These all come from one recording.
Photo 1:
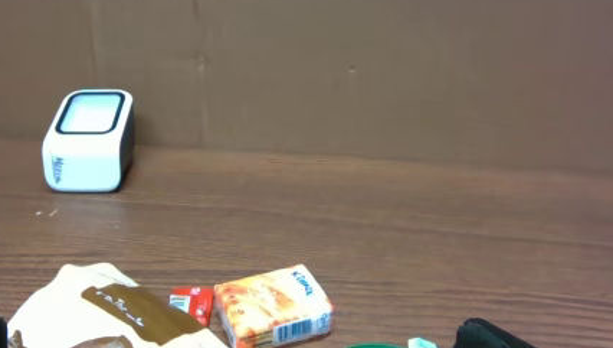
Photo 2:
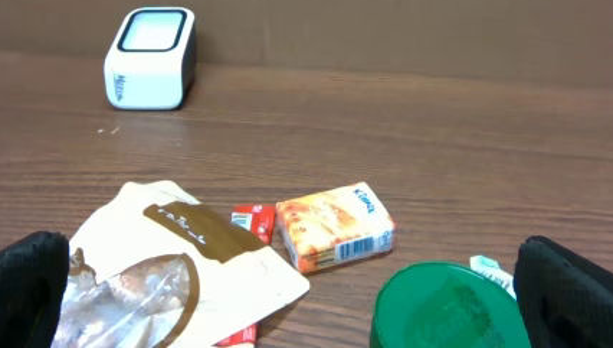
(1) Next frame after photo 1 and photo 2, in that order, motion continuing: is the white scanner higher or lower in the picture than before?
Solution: higher
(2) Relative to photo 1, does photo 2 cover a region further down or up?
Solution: down
